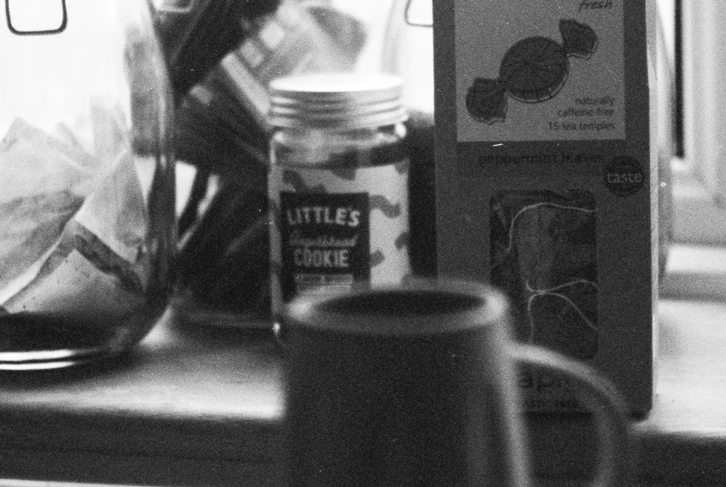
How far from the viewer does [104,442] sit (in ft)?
3.47

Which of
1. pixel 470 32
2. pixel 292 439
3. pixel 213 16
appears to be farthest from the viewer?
pixel 213 16

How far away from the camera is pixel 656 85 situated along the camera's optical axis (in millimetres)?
1063

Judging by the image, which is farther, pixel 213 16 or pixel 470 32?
pixel 213 16

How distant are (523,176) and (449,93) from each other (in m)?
0.05

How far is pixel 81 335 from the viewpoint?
112 cm

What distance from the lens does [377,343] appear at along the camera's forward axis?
0.69 meters

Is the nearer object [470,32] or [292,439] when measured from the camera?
[292,439]

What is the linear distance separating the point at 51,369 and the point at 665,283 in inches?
15.1

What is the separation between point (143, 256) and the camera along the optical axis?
1141 millimetres

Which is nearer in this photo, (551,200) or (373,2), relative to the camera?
(551,200)

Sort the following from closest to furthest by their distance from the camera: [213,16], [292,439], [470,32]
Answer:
[292,439], [470,32], [213,16]

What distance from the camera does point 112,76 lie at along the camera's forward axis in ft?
3.75

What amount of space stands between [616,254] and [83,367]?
31 centimetres

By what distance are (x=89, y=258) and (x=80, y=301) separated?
0.02m

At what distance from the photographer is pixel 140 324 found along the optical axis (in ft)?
3.76

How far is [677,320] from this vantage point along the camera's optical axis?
123 centimetres

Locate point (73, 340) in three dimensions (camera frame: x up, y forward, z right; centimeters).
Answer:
(-5, 112, -15)

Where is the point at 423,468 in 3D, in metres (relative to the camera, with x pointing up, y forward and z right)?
(-0.07, 0.70, 0.02)

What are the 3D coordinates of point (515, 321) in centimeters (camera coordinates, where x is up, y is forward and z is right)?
(-4, 101, 7)

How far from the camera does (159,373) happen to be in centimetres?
112

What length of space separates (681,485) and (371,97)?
0.82 ft

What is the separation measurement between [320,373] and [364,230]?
0.39m
